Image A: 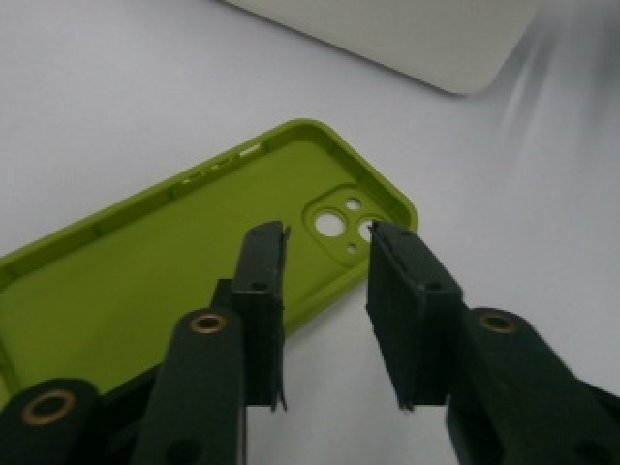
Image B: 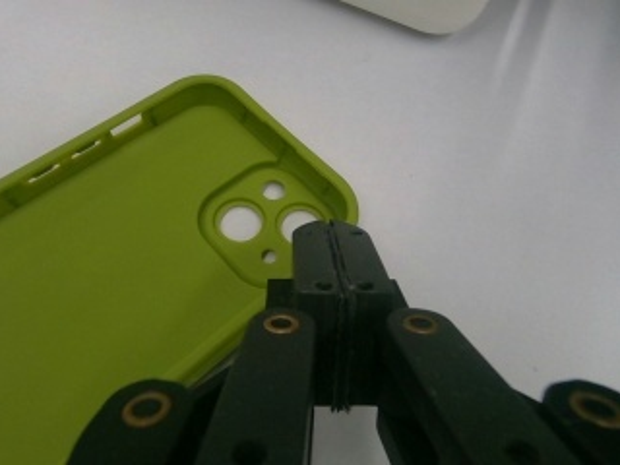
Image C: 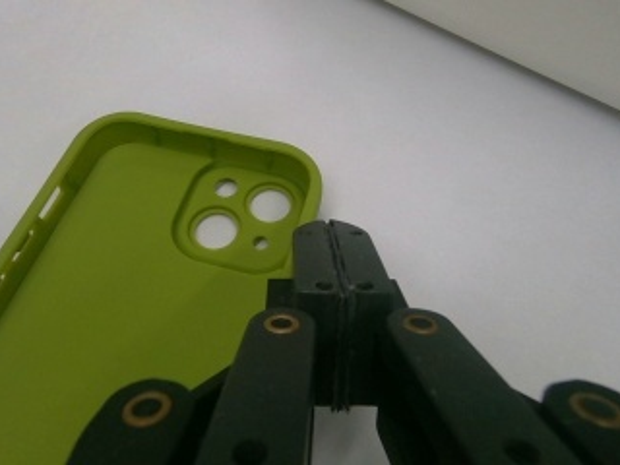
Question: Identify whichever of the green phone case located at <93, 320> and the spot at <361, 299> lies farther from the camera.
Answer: green phone case located at <93, 320>

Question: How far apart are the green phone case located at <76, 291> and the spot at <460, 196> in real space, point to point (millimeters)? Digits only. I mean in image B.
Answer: 118

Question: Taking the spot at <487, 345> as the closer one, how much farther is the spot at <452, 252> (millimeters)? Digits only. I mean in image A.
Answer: 110

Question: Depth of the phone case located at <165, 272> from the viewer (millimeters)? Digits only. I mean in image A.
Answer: 152

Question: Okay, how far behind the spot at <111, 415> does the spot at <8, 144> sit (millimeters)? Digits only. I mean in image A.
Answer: 114

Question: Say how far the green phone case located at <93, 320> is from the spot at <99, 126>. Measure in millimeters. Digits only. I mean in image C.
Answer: 63

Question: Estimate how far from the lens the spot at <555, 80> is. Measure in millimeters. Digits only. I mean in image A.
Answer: 256

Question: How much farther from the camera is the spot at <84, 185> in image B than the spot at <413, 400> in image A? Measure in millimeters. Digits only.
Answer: 41

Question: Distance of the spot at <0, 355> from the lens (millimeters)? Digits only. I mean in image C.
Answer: 101

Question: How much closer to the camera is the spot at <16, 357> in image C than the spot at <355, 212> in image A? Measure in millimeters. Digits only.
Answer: 78

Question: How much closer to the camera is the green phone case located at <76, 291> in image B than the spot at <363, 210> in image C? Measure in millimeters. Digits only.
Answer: 23

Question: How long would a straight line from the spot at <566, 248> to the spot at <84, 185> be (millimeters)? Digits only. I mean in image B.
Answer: 149

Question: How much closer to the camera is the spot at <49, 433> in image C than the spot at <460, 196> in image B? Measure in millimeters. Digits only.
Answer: 45

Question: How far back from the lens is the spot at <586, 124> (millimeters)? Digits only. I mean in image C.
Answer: 155

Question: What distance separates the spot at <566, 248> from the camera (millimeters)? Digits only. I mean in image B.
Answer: 134

